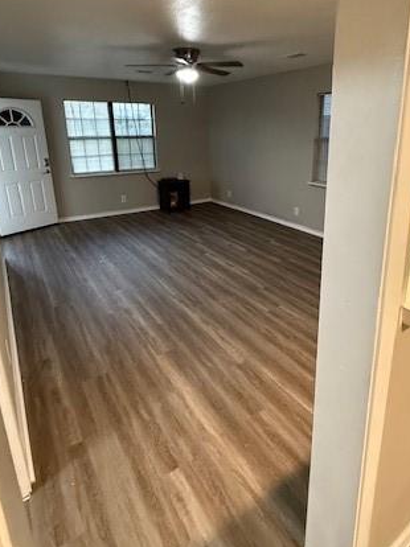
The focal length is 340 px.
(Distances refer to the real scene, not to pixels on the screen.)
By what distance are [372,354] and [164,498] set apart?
49.0 inches

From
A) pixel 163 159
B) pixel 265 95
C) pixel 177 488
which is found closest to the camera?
pixel 177 488

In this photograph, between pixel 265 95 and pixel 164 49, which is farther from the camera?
pixel 265 95

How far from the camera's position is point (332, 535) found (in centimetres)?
122

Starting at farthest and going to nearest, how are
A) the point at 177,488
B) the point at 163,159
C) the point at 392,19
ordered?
the point at 163,159
the point at 177,488
the point at 392,19

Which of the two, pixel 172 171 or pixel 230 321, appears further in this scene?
pixel 172 171

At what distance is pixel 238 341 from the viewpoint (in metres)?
2.64

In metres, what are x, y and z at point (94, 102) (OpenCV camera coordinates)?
(-1.81, -2.86, 5.46)

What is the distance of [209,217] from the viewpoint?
19.3 feet

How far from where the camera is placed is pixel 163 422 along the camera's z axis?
6.69 feet

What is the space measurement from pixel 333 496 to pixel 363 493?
0.42 feet

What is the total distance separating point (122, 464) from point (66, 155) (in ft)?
16.6

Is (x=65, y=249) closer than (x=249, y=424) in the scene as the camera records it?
No

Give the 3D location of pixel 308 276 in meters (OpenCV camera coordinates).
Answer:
(1.12, 0.01, 3.61)

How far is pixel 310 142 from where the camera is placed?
15.0 feet

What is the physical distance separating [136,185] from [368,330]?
19.4ft

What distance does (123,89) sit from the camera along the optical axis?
18.1 ft

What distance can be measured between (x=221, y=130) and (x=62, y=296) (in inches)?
172

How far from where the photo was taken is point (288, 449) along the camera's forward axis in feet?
6.01

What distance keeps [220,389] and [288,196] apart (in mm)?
3718

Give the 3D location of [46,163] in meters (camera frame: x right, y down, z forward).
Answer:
(-2.42, -1.76, 5.33)

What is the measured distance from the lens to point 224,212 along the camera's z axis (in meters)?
6.20

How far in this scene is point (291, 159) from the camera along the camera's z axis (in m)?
4.96
